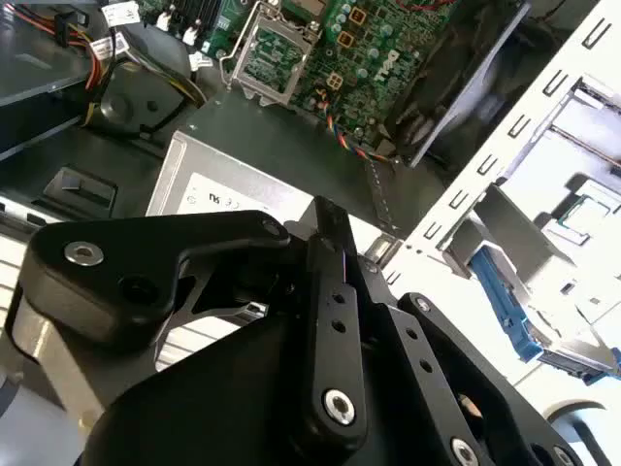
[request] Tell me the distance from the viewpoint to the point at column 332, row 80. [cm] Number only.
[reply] 31.4
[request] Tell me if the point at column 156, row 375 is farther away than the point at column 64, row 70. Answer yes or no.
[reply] no
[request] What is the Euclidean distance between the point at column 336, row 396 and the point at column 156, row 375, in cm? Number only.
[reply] 3.0
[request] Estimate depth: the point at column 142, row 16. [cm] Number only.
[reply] 29.6
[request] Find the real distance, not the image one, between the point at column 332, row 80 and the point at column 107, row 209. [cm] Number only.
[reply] 19.8
